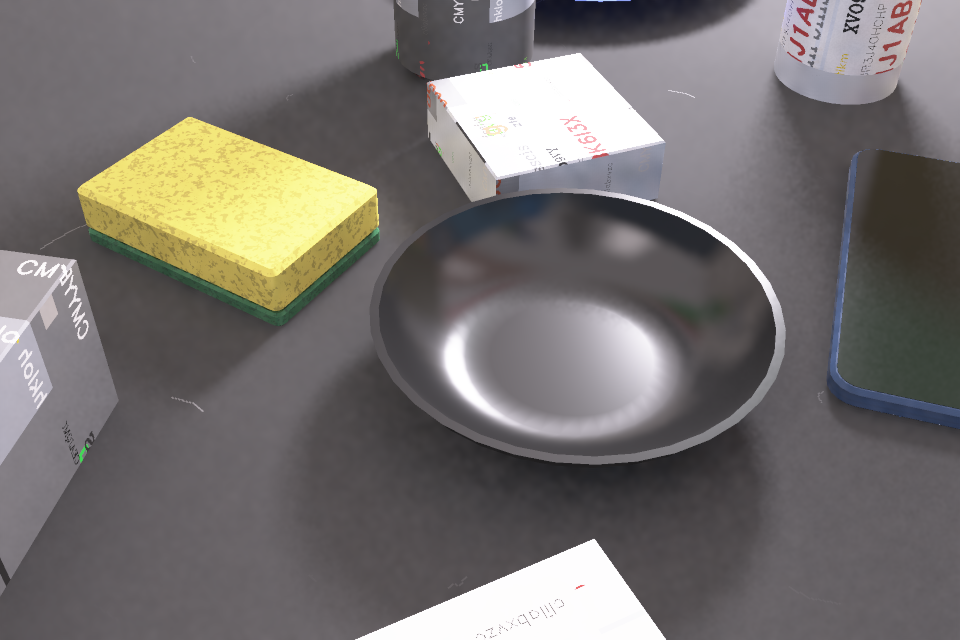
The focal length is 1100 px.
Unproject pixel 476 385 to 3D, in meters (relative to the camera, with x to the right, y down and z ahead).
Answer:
(-0.001, 0.021, 0.359)

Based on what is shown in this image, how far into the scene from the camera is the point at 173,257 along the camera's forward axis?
1.295 feet

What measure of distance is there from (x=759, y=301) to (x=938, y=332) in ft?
0.22

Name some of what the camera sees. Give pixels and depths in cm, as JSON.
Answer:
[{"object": "box", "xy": [542, 131], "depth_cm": 43.0}, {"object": "bowl", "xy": [577, 327], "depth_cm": 38.1}]

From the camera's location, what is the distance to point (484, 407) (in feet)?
1.15

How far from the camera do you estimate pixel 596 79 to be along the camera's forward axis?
46.1 centimetres

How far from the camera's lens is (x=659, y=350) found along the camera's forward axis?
0.37 meters

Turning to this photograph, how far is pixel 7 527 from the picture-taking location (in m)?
0.30

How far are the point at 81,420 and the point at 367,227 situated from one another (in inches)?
5.03

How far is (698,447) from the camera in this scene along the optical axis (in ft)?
1.13

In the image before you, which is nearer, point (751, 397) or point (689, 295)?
point (751, 397)

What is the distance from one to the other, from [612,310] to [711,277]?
0.119 feet

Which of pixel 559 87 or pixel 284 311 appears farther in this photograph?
pixel 559 87

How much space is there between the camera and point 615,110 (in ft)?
1.45

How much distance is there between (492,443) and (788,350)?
12.6 centimetres

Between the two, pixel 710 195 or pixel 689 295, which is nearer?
pixel 689 295

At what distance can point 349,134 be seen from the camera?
479mm

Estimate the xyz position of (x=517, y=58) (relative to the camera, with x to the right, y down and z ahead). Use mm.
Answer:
(17, -120, 505)
